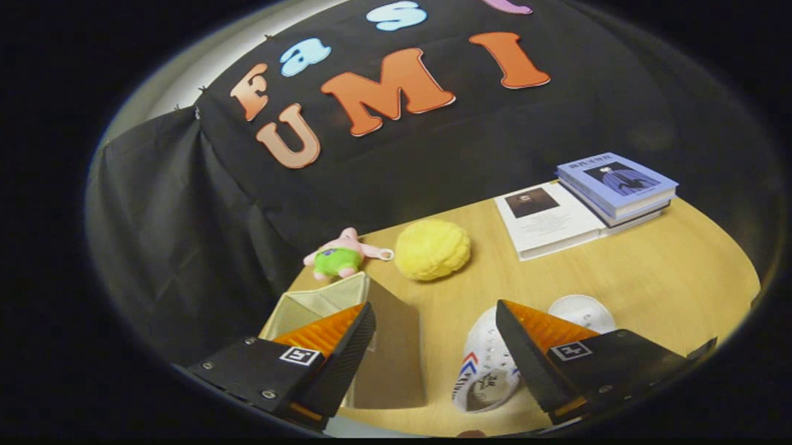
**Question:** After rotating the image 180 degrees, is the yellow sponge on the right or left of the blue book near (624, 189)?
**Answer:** right

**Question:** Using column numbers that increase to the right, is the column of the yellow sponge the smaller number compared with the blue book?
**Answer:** yes

